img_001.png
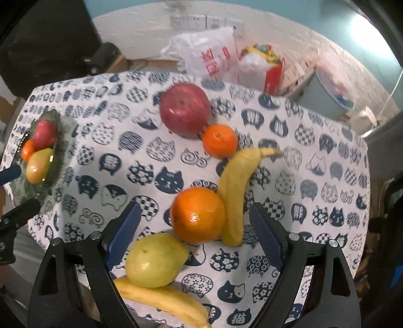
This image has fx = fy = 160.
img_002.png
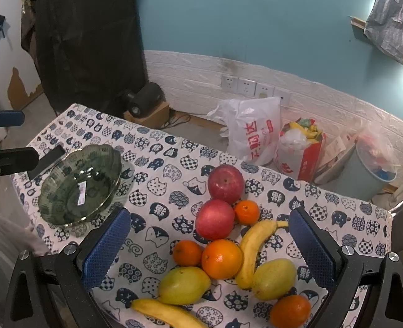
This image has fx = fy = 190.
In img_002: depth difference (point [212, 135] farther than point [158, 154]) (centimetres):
60
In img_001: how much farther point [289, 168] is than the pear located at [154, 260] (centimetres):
9
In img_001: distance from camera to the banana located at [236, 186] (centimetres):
19
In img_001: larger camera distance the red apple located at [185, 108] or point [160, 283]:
red apple located at [185, 108]
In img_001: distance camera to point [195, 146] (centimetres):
23
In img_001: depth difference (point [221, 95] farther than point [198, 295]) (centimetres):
8
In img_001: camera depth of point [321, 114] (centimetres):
49
